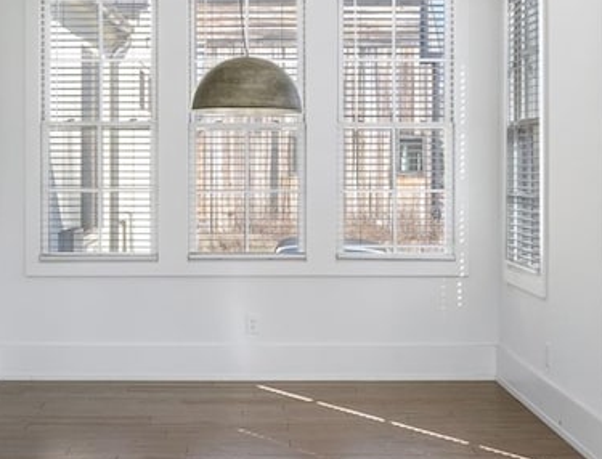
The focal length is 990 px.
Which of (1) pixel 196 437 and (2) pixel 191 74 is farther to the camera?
(2) pixel 191 74

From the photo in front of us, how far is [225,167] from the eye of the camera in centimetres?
678

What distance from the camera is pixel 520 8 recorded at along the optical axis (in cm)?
622

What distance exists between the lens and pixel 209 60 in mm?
6705

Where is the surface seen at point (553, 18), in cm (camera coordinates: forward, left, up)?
(553, -139, 117)

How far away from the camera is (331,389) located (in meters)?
6.51

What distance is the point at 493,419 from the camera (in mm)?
5729

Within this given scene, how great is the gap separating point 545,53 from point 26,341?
3840 mm

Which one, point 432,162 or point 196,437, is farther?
point 432,162

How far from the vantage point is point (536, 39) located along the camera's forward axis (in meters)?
5.89

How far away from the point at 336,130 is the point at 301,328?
137cm

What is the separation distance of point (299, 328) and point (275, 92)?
2.49 meters

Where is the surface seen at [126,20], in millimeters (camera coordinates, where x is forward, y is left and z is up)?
(6672, 1196, 1432)

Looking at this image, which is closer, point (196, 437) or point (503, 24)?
point (196, 437)

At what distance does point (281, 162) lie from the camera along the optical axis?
6.80 meters

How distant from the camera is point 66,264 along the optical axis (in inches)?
263

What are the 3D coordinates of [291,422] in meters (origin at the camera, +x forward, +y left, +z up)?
(5.59, 0.06, -1.09)

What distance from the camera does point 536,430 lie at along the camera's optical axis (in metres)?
5.49

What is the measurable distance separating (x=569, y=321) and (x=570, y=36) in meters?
1.50

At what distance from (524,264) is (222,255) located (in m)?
2.00

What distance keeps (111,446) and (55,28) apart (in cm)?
305
